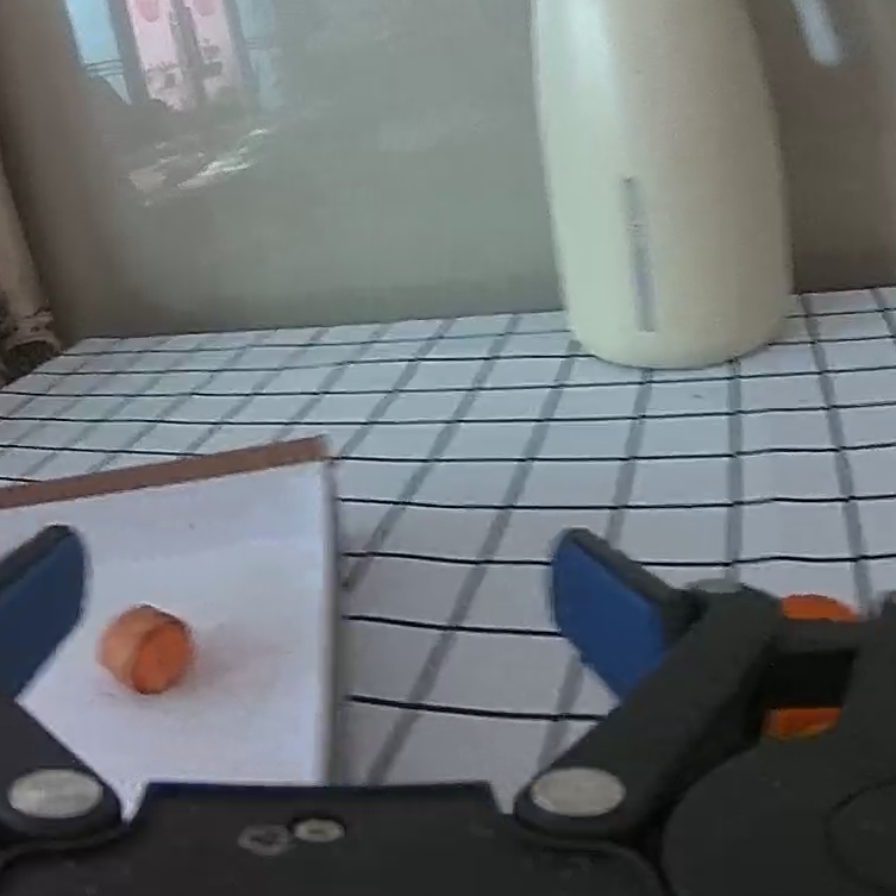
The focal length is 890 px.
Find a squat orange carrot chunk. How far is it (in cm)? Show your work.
Pixel: (146, 647)
Edge pixels: (109, 624), (185, 674)
Size in pixels = √((185 − 109)² + (674 − 624)²) = 91 px
Physical size ≈ 3.1 cm
Depth = focal length × physical size / size in pixels = 890 × 3.1 / 91 = 30.3 cm
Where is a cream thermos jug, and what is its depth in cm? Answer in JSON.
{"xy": [655, 105], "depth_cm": 40.5}
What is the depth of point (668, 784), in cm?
5.8
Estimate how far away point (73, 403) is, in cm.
60.5
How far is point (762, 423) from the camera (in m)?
0.37
